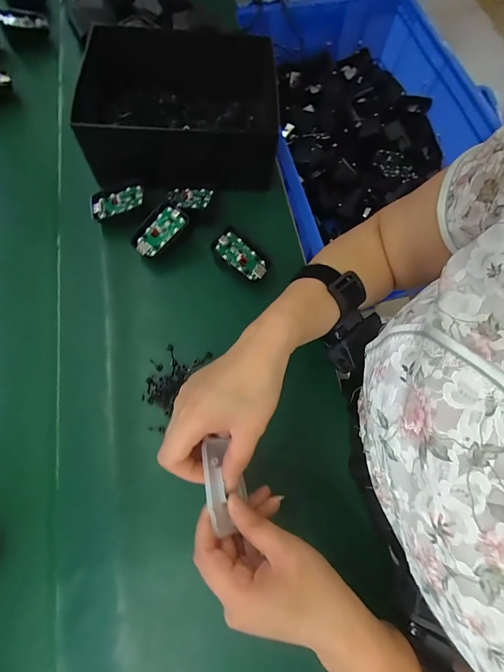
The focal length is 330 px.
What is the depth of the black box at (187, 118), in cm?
43.5
